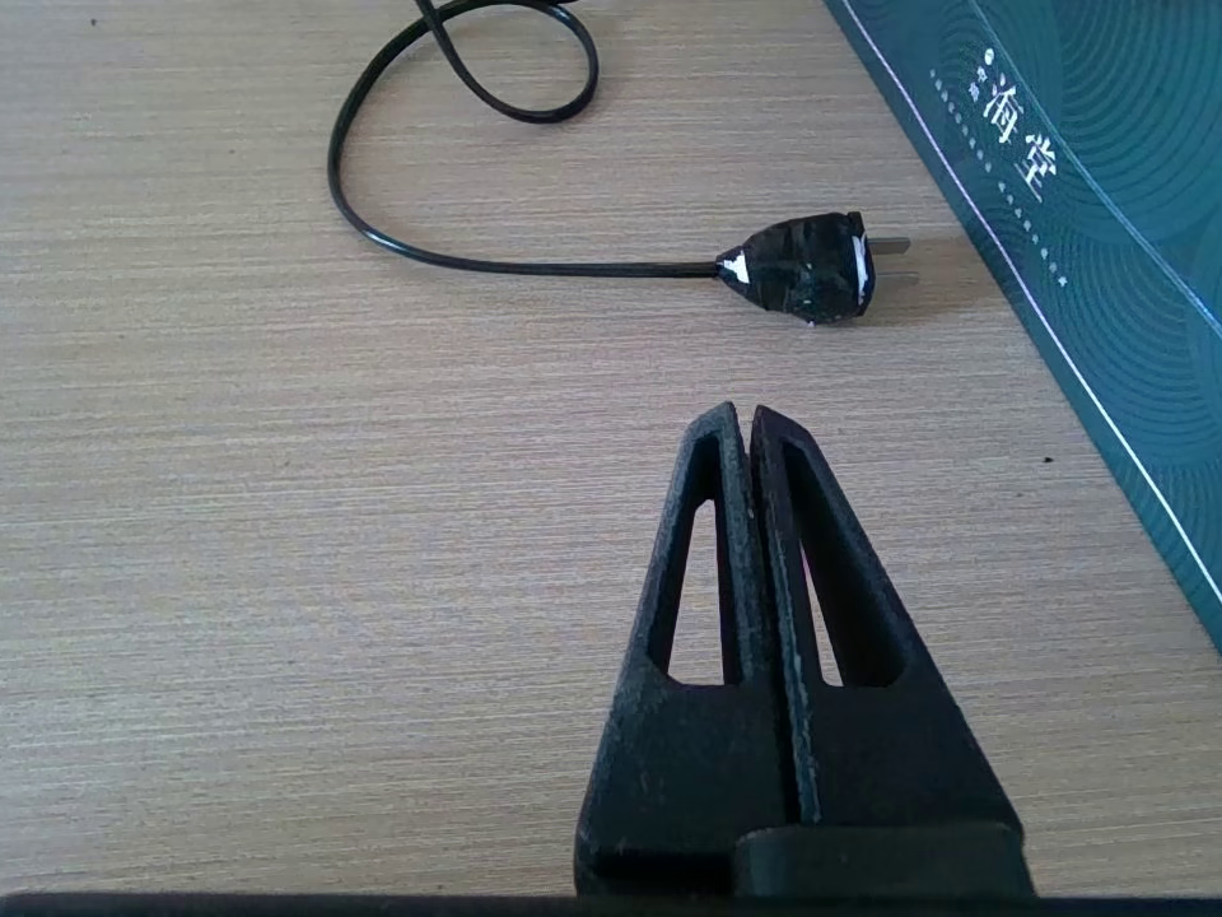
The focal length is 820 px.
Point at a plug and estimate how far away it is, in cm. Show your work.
Position in the image: (801, 269)
Edge pixels: (806, 218), (826, 322)
Span in pixels = sqrt((826 - 806)**2 + (322 - 218)**2) = 106 px
True span ~ 2.9 cm
Distance = focal length * true span / span in pixels = 820 * 2.9 / 106 = 22.4 cm
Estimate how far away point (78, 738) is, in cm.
18.9
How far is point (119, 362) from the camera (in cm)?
22.9
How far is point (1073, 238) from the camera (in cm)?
21.7
